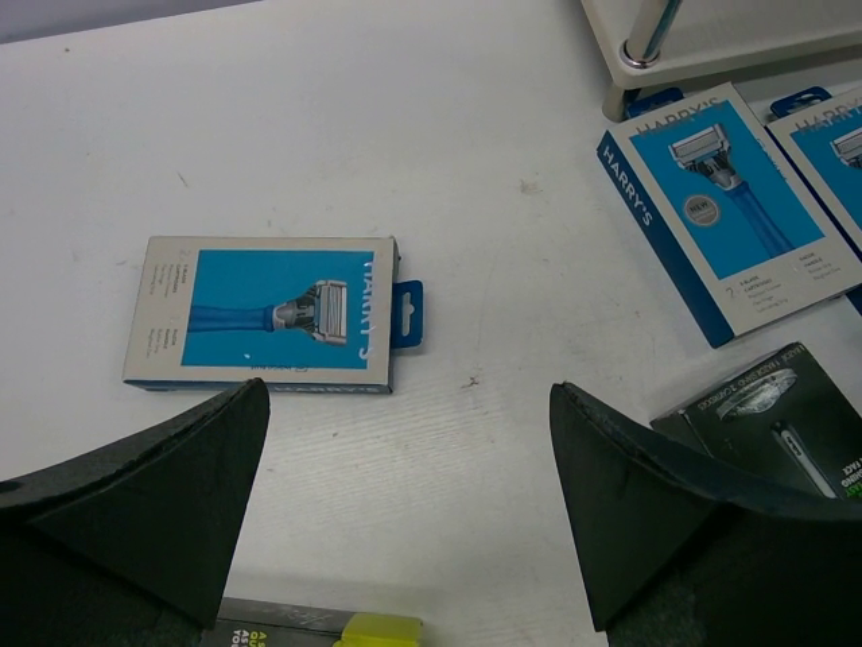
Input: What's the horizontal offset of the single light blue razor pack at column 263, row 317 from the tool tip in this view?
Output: left 4.6 in
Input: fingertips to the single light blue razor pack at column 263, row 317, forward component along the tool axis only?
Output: 6.5 in
